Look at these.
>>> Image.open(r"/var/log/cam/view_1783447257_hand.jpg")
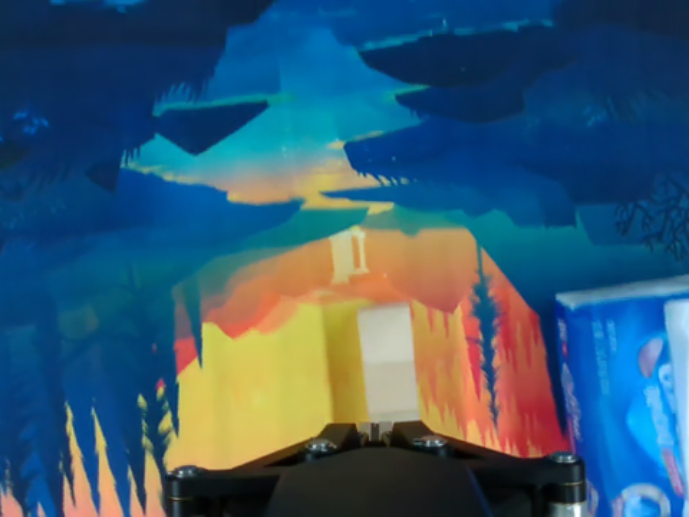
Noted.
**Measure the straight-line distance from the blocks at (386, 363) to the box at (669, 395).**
about 153 millimetres

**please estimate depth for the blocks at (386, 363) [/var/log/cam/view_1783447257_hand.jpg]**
about 363 millimetres

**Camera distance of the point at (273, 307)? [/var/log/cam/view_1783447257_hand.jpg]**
about 388 millimetres

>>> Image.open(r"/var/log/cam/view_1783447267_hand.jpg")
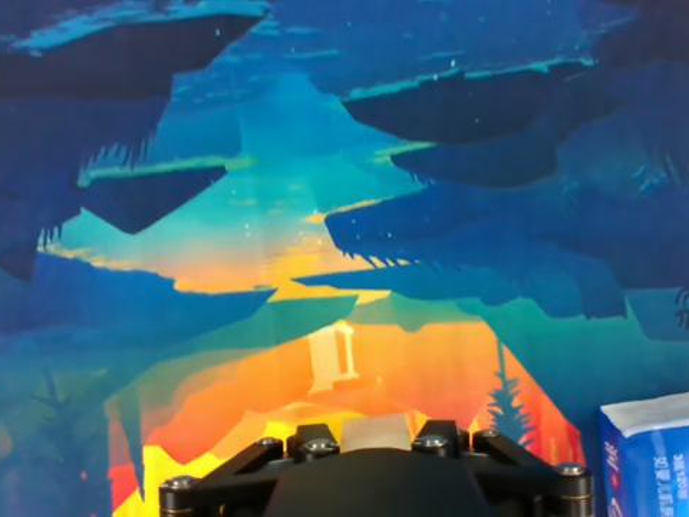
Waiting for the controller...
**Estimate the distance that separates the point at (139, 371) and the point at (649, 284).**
about 239 millimetres

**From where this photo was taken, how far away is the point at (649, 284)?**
about 296 millimetres

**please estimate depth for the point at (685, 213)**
about 293 millimetres

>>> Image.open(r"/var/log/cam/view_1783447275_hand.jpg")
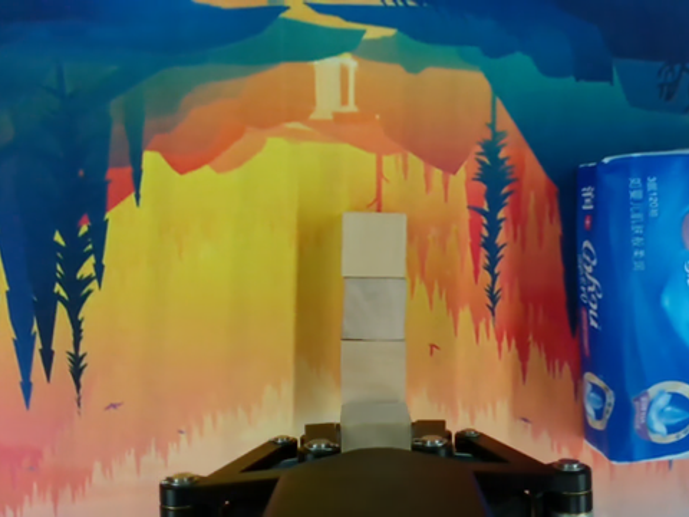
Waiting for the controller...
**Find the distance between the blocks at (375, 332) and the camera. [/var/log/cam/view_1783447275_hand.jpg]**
about 293 millimetres

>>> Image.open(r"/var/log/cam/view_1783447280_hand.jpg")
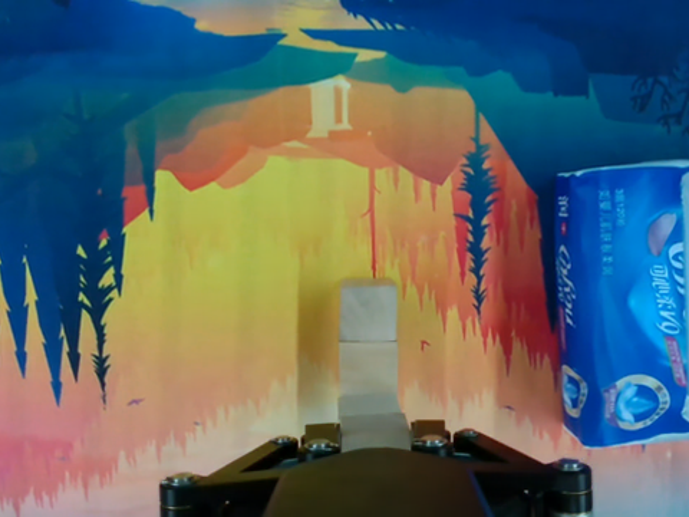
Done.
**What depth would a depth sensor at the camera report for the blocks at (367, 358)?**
about 325 millimetres

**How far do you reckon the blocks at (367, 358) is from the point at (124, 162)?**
about 162 millimetres

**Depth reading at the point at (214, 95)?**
about 342 millimetres

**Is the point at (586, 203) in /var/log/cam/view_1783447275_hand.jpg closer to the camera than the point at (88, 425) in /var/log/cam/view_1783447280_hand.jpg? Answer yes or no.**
yes

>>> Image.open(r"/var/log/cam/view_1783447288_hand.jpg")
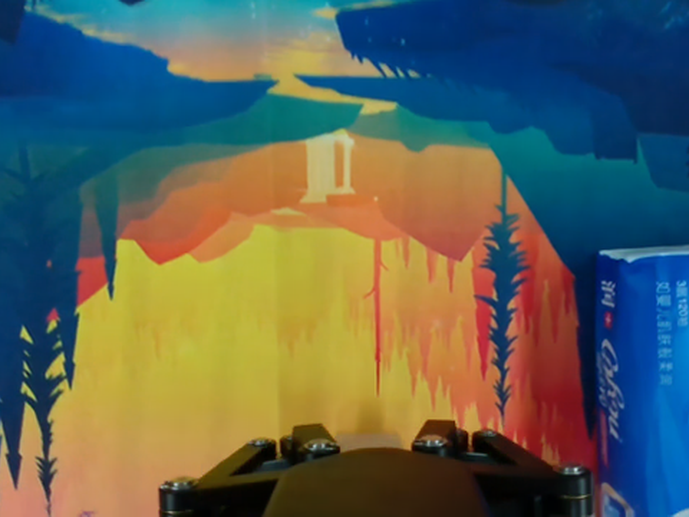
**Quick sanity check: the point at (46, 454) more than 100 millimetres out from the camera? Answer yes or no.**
yes

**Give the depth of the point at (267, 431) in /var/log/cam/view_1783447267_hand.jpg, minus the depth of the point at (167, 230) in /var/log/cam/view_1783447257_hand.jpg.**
-83 millimetres

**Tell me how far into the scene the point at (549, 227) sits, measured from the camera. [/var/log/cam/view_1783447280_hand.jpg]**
about 351 millimetres

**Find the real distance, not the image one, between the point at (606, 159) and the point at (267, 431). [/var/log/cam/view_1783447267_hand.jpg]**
about 200 millimetres

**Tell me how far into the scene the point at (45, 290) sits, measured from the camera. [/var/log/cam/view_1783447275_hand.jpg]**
about 319 millimetres

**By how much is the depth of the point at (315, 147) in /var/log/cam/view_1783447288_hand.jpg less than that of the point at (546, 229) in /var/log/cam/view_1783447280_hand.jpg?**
63 millimetres

